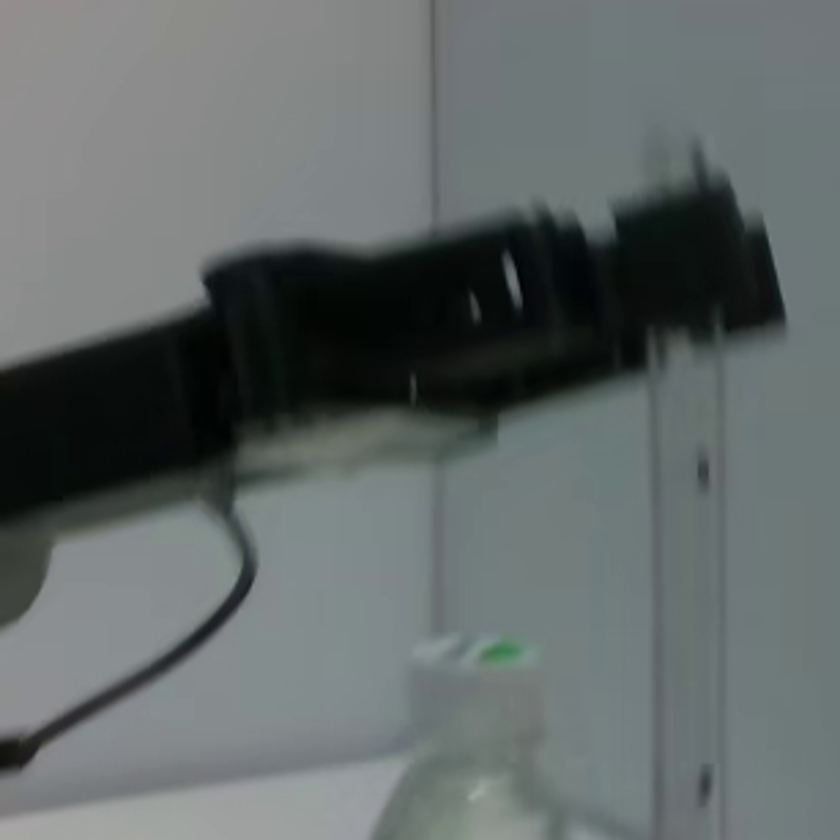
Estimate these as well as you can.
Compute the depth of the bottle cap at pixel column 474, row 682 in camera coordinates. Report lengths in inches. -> approximately 14.2 in
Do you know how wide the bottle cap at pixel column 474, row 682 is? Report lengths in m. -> approximately 0.028 m
